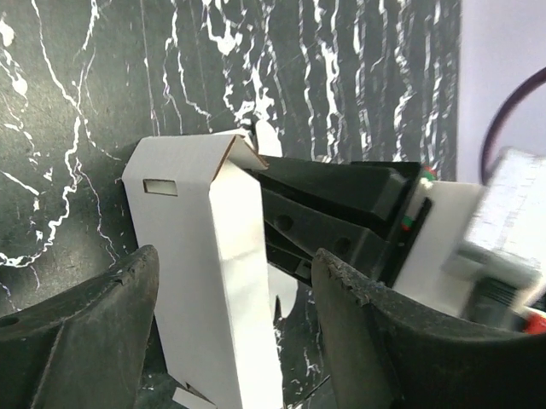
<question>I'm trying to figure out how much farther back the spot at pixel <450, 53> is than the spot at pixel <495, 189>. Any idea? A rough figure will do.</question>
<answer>About 47 cm.</answer>
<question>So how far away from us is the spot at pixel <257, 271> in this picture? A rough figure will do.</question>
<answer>About 17 cm.</answer>
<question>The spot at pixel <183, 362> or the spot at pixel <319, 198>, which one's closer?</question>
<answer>The spot at pixel <319, 198>.</answer>
